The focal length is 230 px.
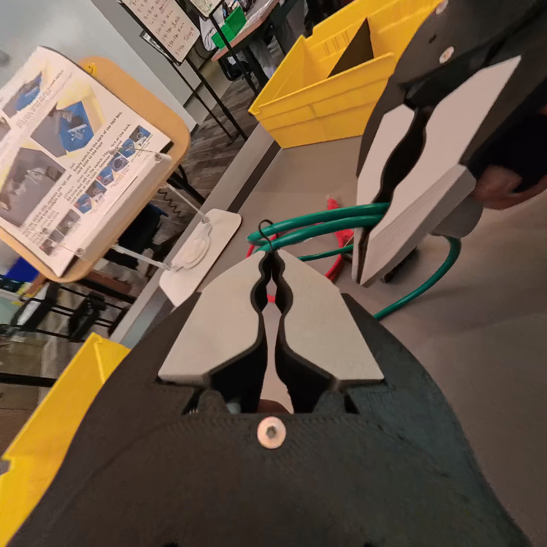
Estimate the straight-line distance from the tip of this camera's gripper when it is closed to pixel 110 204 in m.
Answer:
0.35

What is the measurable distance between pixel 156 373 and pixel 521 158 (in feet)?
0.52

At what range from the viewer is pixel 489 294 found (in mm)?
191

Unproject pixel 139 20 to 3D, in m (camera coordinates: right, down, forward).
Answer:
(-0.655, -1.233, 1.119)

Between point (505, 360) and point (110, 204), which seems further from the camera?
point (110, 204)

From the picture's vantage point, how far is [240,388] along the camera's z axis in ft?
0.24

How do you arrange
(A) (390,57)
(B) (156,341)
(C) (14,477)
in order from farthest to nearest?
(C) (14,477) → (A) (390,57) → (B) (156,341)

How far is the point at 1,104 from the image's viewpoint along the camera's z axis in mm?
420

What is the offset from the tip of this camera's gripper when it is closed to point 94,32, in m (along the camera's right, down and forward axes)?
(-2.466, -3.301, 3.013)

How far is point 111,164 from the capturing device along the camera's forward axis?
0.37 m

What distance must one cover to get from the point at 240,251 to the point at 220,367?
0.37 m

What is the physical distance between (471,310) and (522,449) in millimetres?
93

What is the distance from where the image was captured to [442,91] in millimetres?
120

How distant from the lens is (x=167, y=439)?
0.05m

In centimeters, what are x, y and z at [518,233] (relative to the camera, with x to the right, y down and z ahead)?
(21.2, -3.4, 19.9)

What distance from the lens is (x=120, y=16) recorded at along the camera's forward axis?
11.940 feet

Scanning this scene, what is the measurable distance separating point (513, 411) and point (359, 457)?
0.624ft

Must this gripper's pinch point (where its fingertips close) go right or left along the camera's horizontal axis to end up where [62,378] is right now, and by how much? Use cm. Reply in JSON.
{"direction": "left", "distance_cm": 33.1}

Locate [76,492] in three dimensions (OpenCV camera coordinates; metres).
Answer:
(-0.037, 0.041, 0.043)

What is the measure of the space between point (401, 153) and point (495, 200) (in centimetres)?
5.9

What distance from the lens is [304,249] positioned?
13.20 inches

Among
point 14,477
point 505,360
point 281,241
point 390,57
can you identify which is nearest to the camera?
point 281,241

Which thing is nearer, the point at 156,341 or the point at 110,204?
the point at 156,341

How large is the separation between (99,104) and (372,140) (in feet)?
1.51

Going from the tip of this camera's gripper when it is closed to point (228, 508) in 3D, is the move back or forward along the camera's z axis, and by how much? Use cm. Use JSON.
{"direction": "back", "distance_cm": 10.3}

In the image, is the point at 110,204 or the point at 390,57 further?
the point at 110,204

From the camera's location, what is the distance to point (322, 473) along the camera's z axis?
4.3 centimetres
